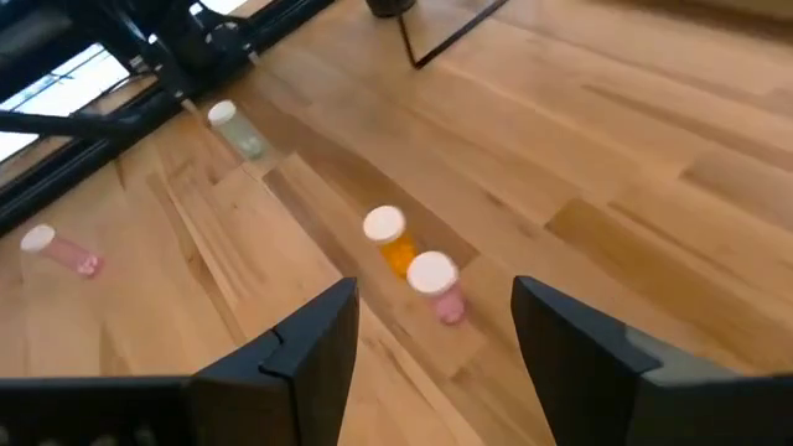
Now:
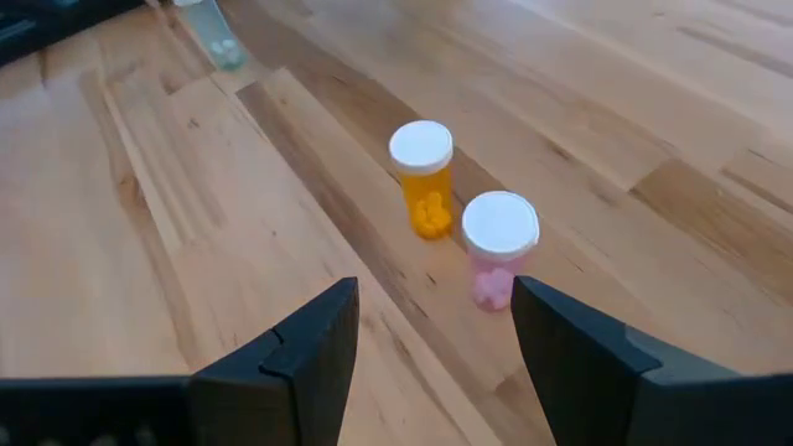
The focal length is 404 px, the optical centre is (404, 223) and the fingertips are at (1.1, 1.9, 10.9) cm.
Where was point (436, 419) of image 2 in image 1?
[418, 402]
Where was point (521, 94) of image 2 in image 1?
[467, 155]
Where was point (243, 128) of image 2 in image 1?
[270, 206]
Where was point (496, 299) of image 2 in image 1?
[450, 316]
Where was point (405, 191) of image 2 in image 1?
[381, 251]
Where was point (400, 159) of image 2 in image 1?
[370, 236]
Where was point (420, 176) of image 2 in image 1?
[385, 244]
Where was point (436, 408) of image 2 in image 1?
[416, 393]
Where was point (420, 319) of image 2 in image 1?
[403, 335]
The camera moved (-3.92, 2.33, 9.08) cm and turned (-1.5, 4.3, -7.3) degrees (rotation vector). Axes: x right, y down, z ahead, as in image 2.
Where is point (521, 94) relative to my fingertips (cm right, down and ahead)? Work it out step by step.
In image 1: (467, 155)
Lens distortion: small
With the camera's turn undone = (467, 155) rotated by (1.5, -4.3, 7.3) degrees = (445, 151)
Shift in x = 445 - 521 = -76 px
Pixels from centre = 445 - 404 = 41 px
Depth = (focal length × move right - pixels from centre × move ahead) / shift = (404 × (-3.92) - 41 × 9.08) / (-76) = (-1583.68 - 372.28) / (-76) = -1955.96 / (-76) = 25.7 cm
Right of the camera = (x - centre x) × depth / focal length = (521 - 404) × 25.7 / 404 = 7.4 cm
Down from the camera = (y - centre y) × depth / focal length = (94 - 223) × 25.7 / 404 = -8.2 cm
Offset = (right, down, depth) - fingertips = (7.4, -8.2, 25.7) - (1.1, 1.9, 10.9) = (6.3, -10.1, 14.8) cm
Would the fingertips close on that exact spot? no
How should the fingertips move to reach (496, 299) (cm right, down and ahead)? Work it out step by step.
In image 1: (450, 316)
Lens distortion: small
With the camera's turn undone = (450, 316) rotated by (1.5, -4.3, 7.3) degrees = (408, 308)
Shift in x = 408 - 496 = -88 px
Pixels from centre = 408 - 404 = 4 px
Depth = (focal length × move right - pixels from centre × move ahead) / shift = (404 × (-3.92) - 4 × 9.08) / (-88) = (-1583.68 - 36.32) / (-88) = -1620 / (-88) = 18.4 cm
Right of the camera = (x - centre x) × depth / focal length = (496 - 404) × 18.4 / 404 = 4.2 cm
Down from the camera = (y - centre y) × depth / focal length = (299 - 223) × 18.4 / 404 = 3.5 cm
Offset = (right, down, depth) - fingertips = (4.2, 3.5, 18.4) - (1.1, 1.9, 10.9) = (3.1, 1.6, 7.5) cm
Would the fingertips close on that exact spot? no
